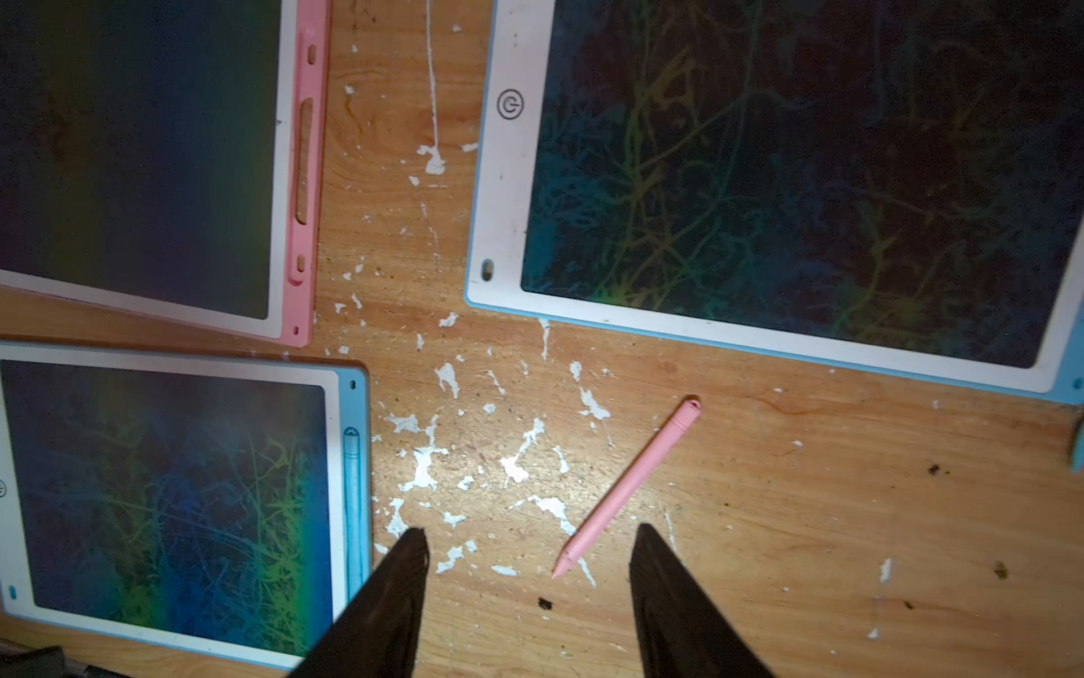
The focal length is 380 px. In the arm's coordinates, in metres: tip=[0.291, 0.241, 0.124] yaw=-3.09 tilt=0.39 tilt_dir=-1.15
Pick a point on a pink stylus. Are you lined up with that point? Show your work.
Pink stylus: pixel (686, 413)
Going straight down, the gripper lands at: (564, 413)
Offset right in the picture: about 0.061 m
Offset up in the picture: about 0.005 m
Picture right, in the arm's axes = (cos(yaw), sin(yaw)) = (cos(-3.09), sin(-3.09)) = (-0.999, -0.052)
Picture up, in the arm's axes = (-sin(yaw), cos(yaw)) = (0.052, -0.999)
Move = offset right * picture right + offset up * picture up = 0.061 * (-0.999, -0.052) + 0.005 * (0.052, -0.999) = (-0.061, -0.008) m
Goal = tip + move = (0.291, 0.241) + (-0.061, -0.008) = (0.230, 0.233) m
Distance to move = sqrt((-0.061)^2 + (-0.008)^2) = 0.062 m
Lined up (within 0.02 m)? 0.062 >= 0.02, so no
